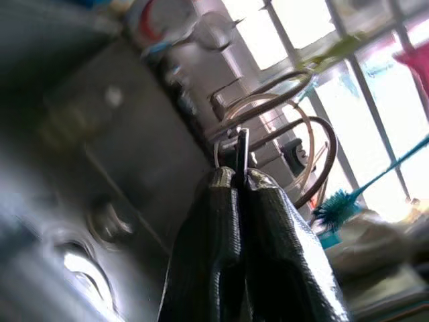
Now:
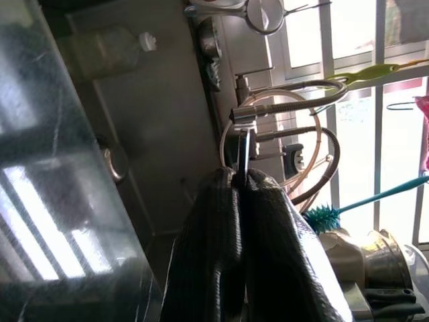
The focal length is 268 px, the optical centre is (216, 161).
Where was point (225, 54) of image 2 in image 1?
[193, 81]
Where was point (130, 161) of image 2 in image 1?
[139, 208]
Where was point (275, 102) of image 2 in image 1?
[253, 106]
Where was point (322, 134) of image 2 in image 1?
[312, 122]
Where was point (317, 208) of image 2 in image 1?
[331, 197]
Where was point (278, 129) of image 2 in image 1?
[269, 131]
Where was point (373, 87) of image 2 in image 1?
[346, 60]
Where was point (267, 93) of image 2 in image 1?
[243, 102]
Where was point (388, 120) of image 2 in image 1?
[375, 86]
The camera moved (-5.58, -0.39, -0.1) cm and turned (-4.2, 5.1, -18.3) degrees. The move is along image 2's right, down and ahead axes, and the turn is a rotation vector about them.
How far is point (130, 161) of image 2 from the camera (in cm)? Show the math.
In image 1: (139, 208)
Lens distortion: small
Corrected for the turn = (139, 208) rotated by (4.2, -5.1, 18.3) degrees = (105, 159)
Shift in x = 105 - 130 = -25 px
Pixels from centre = 105 - 216 = -111 px
Depth = (focal length × move right - pixels from centre × move ahead) / shift = (268 × (-5.58) - (-111) × (-0.1)) / (-25) = (-1495.44 - 11.1) / (-25) = -1506.54 / (-25) = 60.3 cm
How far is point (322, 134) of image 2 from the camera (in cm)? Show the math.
In image 1: (312, 122)
Lens distortion: small
Corrected for the turn = (312, 122) rotated by (4.2, -5.1, 18.3) degrees = (297, 131)
Shift in x = 297 - 322 = -25 px
Pixels from centre = 297 - 216 = 81 px
Depth = (focal length × move right - pixels from centre × move ahead) / shift = (268 × (-5.58) - 81 × (-0.1)) / (-25) = (-1495.44 - (-8.1)) / (-25) = -1487.34 / (-25) = 59.5 cm
